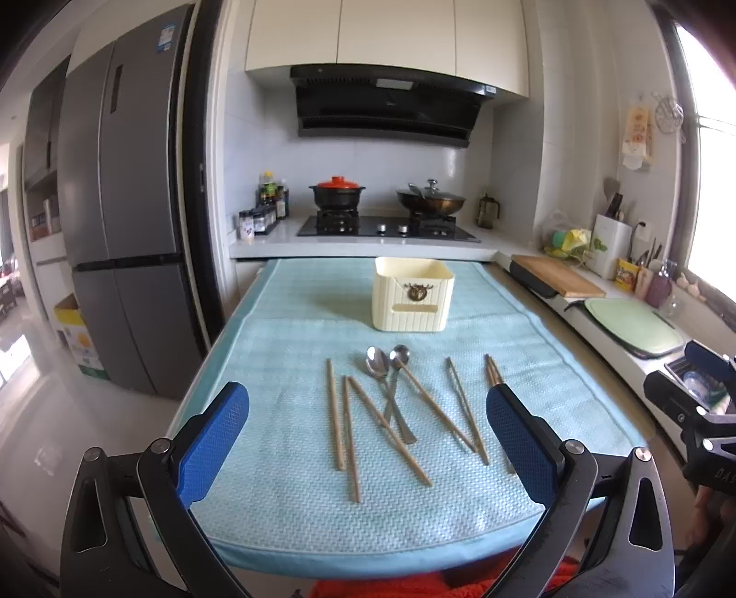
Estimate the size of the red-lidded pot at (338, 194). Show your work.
Actual span ≈ 20.0 cm
Endpoints: (313, 192), (360, 193)
Span in the image = sqrt((360 - 313)^2 + (193 - 192)^2) = 47 px
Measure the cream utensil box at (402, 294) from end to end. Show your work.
Actual span ≈ 16.3 cm
Endpoints: (372, 293), (451, 296)
Span in the image = sqrt((451 - 372)^2 + (296 - 293)^2) = 79 px
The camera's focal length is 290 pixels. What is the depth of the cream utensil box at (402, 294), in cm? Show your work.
Distance from the camera = focal length * actual span / span in the image = 290 * 16.3 / 79 = 59.8 cm
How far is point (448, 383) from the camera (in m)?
0.466
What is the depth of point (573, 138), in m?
0.871
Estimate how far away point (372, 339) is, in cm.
57.9
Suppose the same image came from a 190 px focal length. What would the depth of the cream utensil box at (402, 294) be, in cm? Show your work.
Distance from the camera = focal length * actual span / span in the image = 190 * 16.3 / 79 = 39.2 cm
